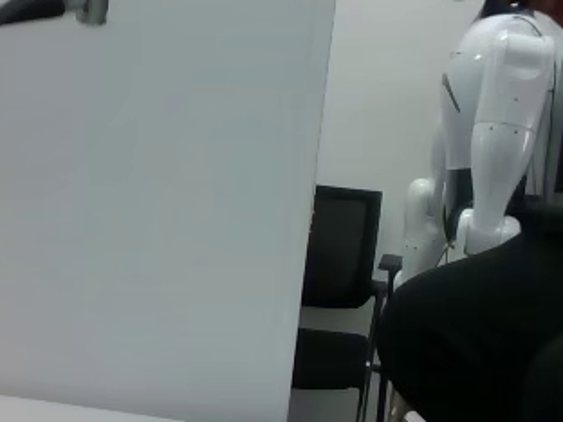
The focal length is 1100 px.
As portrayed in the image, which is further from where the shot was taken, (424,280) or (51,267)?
(424,280)

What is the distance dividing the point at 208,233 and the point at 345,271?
6.418 feet

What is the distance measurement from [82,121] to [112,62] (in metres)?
0.05

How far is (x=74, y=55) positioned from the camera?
806 millimetres

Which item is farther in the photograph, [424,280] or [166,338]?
[424,280]

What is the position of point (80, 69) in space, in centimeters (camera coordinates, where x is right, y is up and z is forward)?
(-14.9, 10.6, 80.6)

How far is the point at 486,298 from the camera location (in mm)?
1229

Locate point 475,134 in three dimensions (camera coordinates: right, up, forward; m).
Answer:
(0.330, 0.132, 1.928)

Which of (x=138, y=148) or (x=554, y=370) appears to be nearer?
(x=138, y=148)

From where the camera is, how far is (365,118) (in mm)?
2787

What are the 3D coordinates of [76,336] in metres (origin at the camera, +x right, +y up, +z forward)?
(-0.155, -0.095, 0.823)

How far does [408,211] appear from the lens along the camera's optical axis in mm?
2404

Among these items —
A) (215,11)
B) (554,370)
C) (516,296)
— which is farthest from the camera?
(516,296)

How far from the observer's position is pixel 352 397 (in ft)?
8.99

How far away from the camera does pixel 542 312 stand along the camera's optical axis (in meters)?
1.20

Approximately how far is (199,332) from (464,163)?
4.431ft

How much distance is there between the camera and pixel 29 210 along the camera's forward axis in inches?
32.15

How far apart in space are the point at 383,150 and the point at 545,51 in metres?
0.93

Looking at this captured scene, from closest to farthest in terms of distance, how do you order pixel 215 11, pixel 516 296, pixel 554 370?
pixel 215 11, pixel 554 370, pixel 516 296

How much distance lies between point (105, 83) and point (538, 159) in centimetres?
136.7

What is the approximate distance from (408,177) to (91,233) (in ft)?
6.68

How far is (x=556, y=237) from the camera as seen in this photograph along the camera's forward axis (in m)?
1.29

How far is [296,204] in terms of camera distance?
0.81 metres
